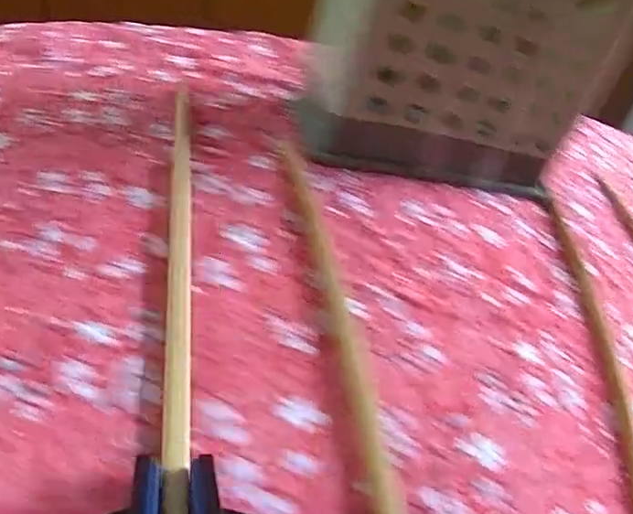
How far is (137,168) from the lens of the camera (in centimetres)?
19.9

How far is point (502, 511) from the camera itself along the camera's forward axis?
14.0cm

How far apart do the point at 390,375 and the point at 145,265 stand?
0.265 feet

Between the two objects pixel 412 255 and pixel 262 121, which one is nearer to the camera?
pixel 412 255

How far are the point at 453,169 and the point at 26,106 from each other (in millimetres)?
189

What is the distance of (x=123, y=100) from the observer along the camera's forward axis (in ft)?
0.760

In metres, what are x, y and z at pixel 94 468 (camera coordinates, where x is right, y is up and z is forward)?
(-0.050, -0.049, 0.115)

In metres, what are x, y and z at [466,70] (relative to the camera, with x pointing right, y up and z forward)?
(0.063, 0.075, 0.215)

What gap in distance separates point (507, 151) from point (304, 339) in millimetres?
148

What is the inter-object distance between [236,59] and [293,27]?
1152 mm

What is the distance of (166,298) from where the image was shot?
15.9cm

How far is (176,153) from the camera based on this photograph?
0.209m

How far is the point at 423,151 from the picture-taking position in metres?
0.241

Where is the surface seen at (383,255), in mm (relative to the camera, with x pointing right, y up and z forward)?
(24, 1, 202)

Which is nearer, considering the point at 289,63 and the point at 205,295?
the point at 205,295

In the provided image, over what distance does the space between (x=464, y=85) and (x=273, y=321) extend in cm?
13.0

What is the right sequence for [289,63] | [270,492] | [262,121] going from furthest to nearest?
[289,63] > [262,121] > [270,492]

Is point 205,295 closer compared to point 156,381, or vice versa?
point 156,381

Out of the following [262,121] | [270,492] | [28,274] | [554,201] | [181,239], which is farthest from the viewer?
[554,201]

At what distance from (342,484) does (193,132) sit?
0.154 m

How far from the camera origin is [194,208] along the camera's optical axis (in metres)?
0.191

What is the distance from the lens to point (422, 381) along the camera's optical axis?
0.165 m

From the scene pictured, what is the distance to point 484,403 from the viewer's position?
0.544 feet
